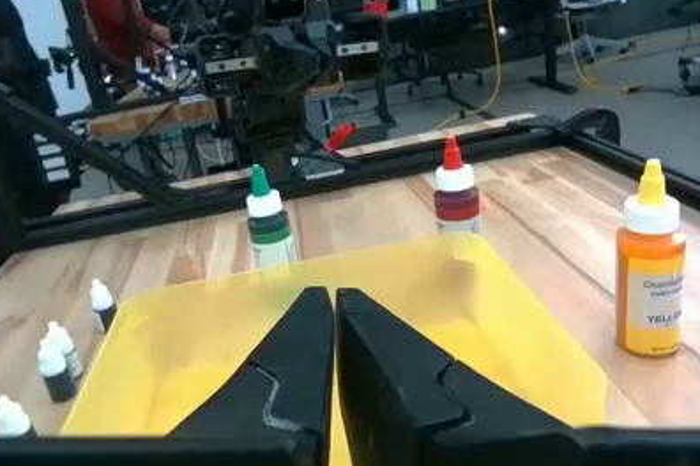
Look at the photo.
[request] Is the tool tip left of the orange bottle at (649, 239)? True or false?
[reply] True
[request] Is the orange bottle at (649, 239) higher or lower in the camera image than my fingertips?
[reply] Higher
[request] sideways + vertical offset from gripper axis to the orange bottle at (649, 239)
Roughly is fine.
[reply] 19 centimeters to the right, 7 centimeters down
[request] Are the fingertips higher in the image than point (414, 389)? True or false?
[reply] True
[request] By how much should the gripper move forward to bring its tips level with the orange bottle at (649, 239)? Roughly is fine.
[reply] 20 centimeters
